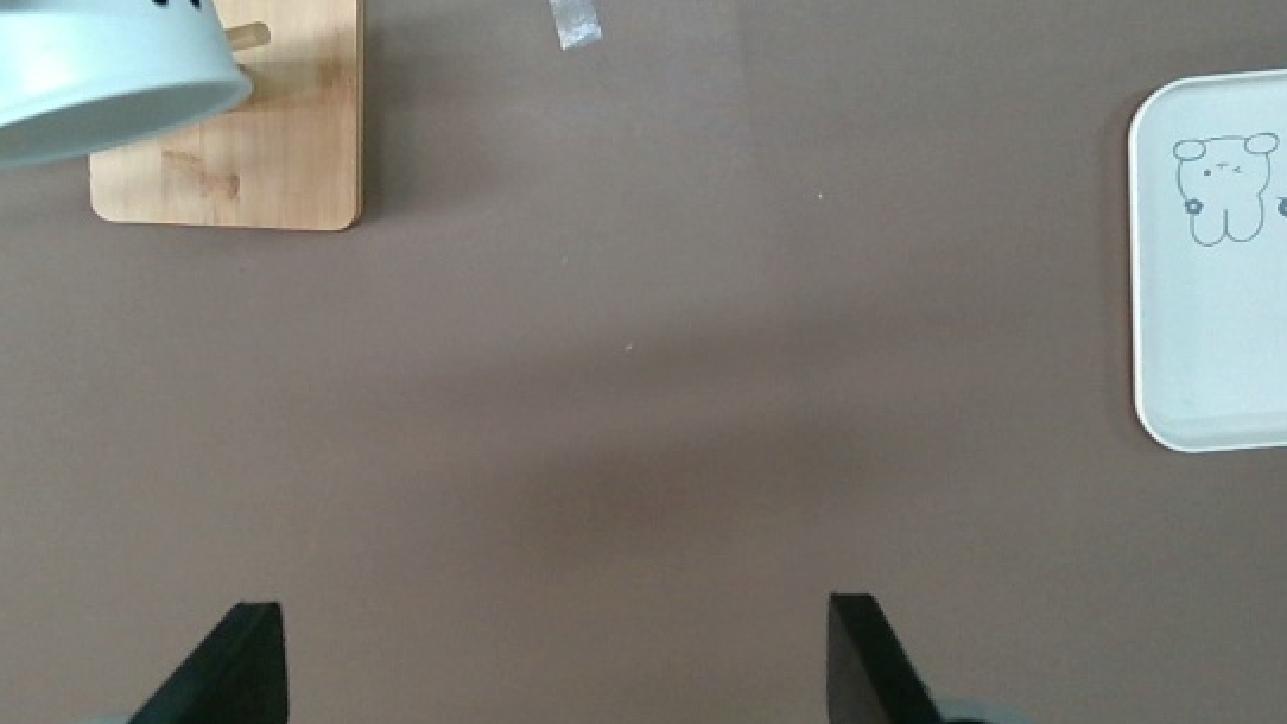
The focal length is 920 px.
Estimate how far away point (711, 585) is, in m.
0.567
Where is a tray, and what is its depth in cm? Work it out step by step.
Position in the image: (1247, 164)
Edge pixels: (1251, 74), (1251, 445)
Span in the image = 445 − 74 = 371 px
Physical span ≈ 21.7 cm
Depth = focal length × physical span ÷ span in the image = 920 × 21.7 ÷ 371 = 53.8 cm
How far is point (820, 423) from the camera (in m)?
0.553
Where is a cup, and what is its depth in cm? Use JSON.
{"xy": [60, 34], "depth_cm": 24.5}
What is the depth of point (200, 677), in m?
0.124
